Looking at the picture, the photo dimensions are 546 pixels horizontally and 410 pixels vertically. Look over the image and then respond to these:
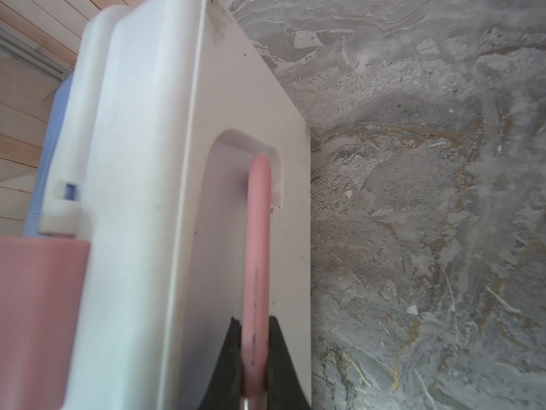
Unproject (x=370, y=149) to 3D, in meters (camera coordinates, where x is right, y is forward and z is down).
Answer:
(0.078, 0.196, -0.043)

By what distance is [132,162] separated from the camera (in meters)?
0.071

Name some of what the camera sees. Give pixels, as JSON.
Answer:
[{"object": "pink handle", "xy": [259, 231]}]

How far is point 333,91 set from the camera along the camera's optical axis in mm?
219

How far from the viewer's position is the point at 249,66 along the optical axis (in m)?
0.108

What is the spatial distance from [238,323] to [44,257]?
68 mm

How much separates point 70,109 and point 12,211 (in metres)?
0.744

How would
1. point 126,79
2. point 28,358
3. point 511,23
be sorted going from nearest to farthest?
1. point 28,358
2. point 126,79
3. point 511,23

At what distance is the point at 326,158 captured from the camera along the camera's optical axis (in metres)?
0.210

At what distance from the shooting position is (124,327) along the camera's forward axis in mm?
62

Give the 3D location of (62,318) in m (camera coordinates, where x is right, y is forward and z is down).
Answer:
(-0.066, 0.065, 0.034)

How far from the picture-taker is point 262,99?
0.118 metres

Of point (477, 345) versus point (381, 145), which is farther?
point (381, 145)

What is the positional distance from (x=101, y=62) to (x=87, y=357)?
0.341ft

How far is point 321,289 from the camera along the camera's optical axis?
192 mm

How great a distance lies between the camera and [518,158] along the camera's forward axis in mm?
160

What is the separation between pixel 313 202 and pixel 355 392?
13.2 centimetres
